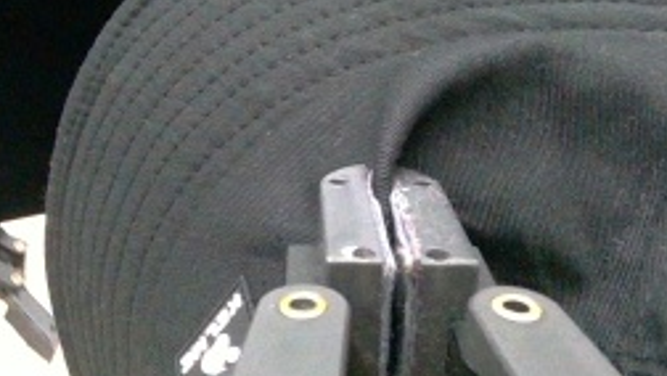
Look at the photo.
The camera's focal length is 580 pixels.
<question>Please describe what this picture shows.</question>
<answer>The picture shows a close view of a black cap with a stitched brim, with its fabric pinched between the two dark jaws of a gripper.</answer>
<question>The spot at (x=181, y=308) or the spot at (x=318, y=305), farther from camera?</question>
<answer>The spot at (x=181, y=308) is further.</answer>
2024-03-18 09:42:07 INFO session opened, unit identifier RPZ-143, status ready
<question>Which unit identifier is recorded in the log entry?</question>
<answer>RPZ-143</answer>
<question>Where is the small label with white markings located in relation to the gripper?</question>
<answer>The label is next to the gripper's left finger.</answer>
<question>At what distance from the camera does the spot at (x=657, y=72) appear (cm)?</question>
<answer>11.0 centimeters, roughly.</answer>
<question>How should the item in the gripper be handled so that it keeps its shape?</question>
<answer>It should be held with a gentle grip and moved slowly, without bending or crushing it.</answer>
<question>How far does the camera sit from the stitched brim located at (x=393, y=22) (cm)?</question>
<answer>Depth: 12.1 centimeters.</answer>
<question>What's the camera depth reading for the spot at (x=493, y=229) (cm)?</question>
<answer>I'd say 11.2 centimeters.</answer>
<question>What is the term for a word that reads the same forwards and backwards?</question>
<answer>A palindrome</answer>
